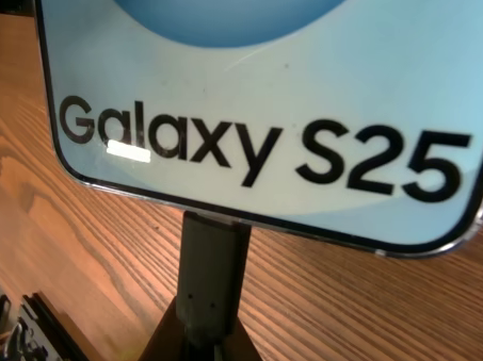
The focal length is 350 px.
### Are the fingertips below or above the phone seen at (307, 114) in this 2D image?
Below.

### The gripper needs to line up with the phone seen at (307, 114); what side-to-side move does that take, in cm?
Right: 1.4 centimetres.

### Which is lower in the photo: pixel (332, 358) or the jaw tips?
Pixel (332, 358).

